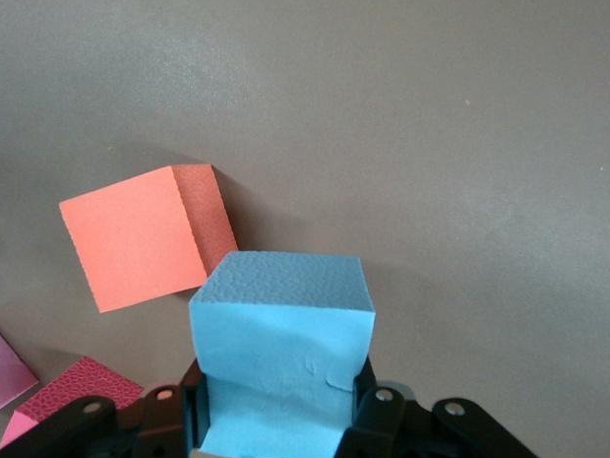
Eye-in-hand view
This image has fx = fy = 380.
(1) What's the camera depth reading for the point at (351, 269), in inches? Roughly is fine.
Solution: It's roughly 6 inches from the lens.
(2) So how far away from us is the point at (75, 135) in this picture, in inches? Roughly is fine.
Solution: I'd say 9 inches.
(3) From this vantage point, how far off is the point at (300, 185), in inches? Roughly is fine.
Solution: Around 9 inches.
